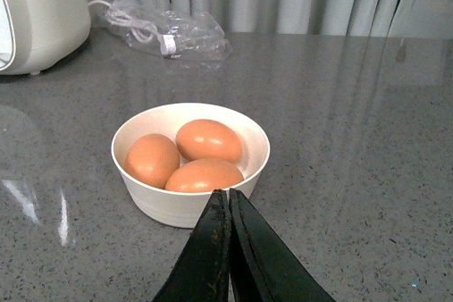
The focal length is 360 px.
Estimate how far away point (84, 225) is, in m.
0.255
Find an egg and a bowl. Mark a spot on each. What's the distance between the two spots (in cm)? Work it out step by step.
Egg: pixel (205, 174), depth ≈ 23.7 cm
Bowl: pixel (176, 209), depth ≈ 23.0 cm
Gap in the image plane ≈ 2.9 cm
Depth gap = 23.7 − 23.0 = 0.7 cm
Total distance = √(gap in the image plane² + depth gap²) = √(2.9² + 0.7²) = 3.0 cm
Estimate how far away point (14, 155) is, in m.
0.328
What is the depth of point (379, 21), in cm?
63.7
